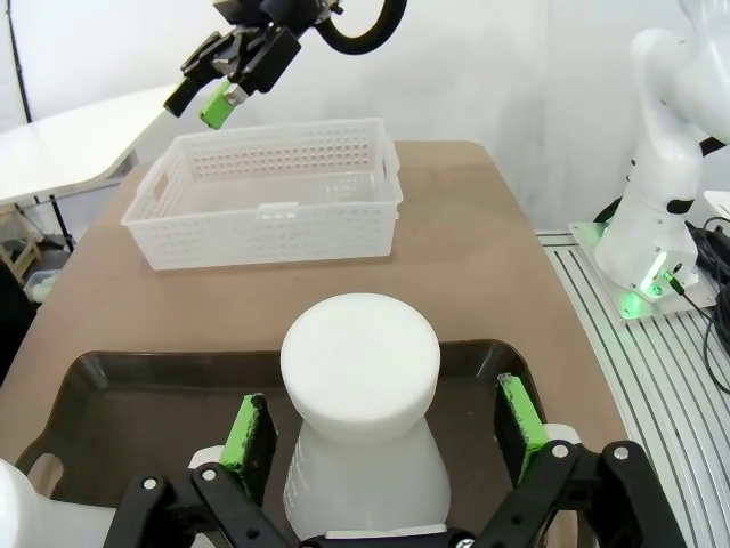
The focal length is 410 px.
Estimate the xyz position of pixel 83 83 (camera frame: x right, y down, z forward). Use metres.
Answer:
(-0.890, -0.650, 1.035)

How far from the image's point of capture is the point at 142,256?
0.447m

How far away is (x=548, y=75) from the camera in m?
0.848

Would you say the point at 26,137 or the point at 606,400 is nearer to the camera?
the point at 606,400

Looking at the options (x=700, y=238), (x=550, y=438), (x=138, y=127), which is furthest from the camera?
(x=138, y=127)

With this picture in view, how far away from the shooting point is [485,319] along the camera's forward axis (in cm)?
37.2

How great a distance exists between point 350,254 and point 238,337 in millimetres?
145

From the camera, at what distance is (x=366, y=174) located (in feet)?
1.847

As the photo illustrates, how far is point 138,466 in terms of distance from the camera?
0.863 feet

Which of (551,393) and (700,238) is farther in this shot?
(700,238)

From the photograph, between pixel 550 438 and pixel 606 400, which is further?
pixel 606 400

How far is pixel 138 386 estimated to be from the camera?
317mm

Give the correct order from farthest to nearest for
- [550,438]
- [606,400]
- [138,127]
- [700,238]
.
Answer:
1. [138,127]
2. [700,238]
3. [606,400]
4. [550,438]

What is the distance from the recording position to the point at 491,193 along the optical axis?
55.1 cm

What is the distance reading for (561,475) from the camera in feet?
0.269

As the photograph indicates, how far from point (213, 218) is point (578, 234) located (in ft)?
1.559

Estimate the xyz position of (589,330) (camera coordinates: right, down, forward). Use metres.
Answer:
(0.263, 0.054, 0.415)

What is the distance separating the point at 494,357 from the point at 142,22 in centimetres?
125.3

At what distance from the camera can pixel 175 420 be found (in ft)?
0.981

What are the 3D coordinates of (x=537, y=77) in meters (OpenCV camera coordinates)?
(0.440, -0.499, 0.853)

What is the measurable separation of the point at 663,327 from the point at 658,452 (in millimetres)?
182

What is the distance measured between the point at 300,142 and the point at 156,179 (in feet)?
0.644

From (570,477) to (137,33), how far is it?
1357mm
